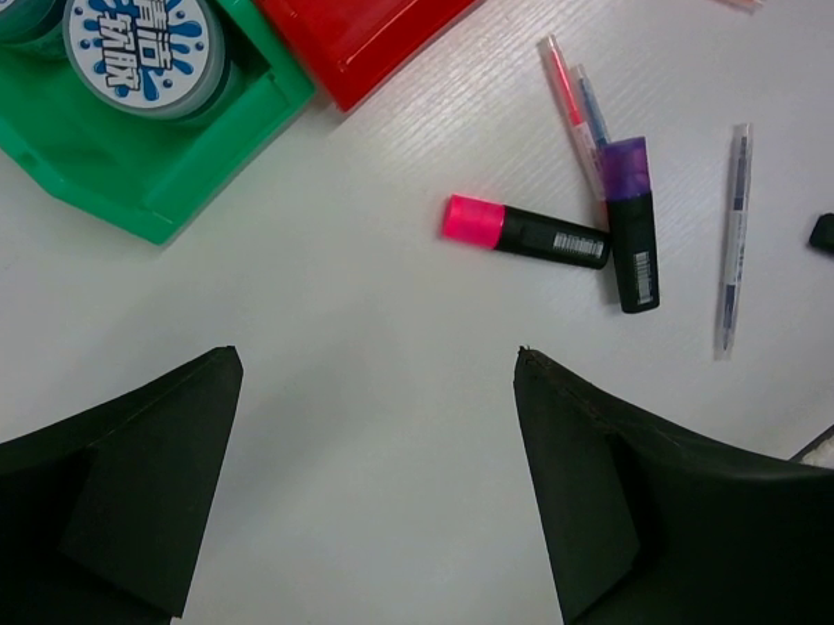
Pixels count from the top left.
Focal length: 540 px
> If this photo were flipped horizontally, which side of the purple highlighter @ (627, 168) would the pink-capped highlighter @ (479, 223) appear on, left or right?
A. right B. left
A
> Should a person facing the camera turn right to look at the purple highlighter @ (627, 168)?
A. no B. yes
A
